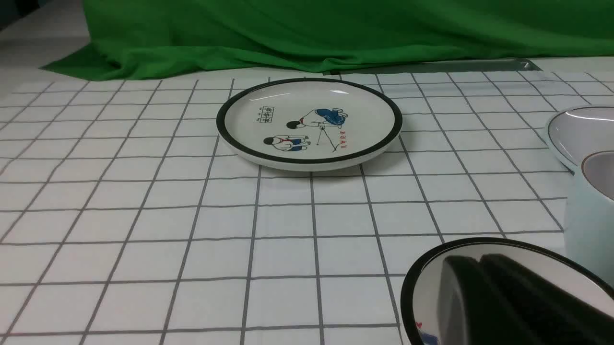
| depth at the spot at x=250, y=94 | 49.0 centimeters. |
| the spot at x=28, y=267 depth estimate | 30.2 centimeters. |
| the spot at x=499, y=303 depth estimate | 9.3 centimeters. |
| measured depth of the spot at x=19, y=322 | 26.5 centimeters. |
